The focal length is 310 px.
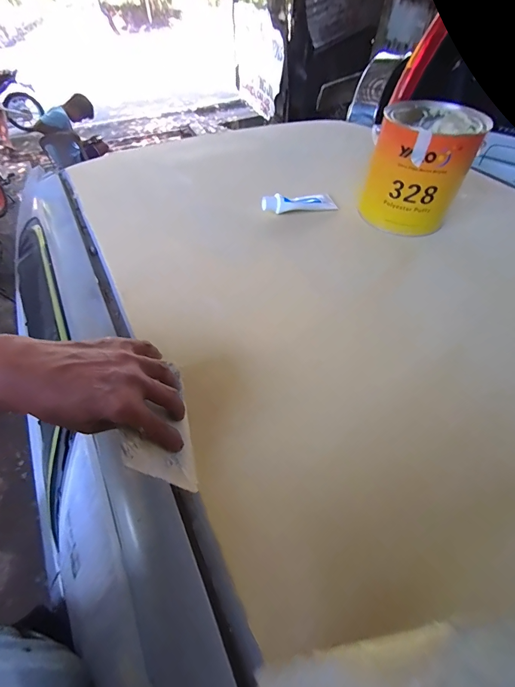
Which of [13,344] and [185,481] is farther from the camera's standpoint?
[185,481]

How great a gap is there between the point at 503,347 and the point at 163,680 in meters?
0.515

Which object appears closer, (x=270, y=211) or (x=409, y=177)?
(x=409, y=177)

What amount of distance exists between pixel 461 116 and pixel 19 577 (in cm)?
213.5

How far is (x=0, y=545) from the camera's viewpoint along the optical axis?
140.8 cm

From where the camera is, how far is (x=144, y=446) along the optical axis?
10.78 inches

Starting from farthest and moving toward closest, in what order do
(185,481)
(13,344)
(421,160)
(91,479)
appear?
(421,160) > (91,479) > (185,481) > (13,344)

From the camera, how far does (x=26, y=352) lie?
9.41 inches

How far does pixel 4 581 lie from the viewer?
1352 mm

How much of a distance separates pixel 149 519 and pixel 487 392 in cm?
40.3

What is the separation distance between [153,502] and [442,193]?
600 mm

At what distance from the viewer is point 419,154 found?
471mm

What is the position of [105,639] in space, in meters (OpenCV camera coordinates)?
(-0.159, 0.310, 0.330)

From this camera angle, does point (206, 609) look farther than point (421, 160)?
No

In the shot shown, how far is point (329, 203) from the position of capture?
61.5 centimetres

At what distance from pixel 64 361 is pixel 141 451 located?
9.6cm

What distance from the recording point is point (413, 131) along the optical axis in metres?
0.460

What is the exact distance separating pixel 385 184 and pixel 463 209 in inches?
8.72

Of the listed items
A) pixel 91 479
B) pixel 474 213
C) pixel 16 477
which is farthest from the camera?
pixel 16 477

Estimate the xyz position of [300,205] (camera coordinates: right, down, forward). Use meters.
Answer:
(0.080, -0.257, 0.584)

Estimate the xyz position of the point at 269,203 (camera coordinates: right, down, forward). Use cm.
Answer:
(2.2, -25.9, 58.4)

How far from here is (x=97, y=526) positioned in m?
0.369

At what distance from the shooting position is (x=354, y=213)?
59.2cm
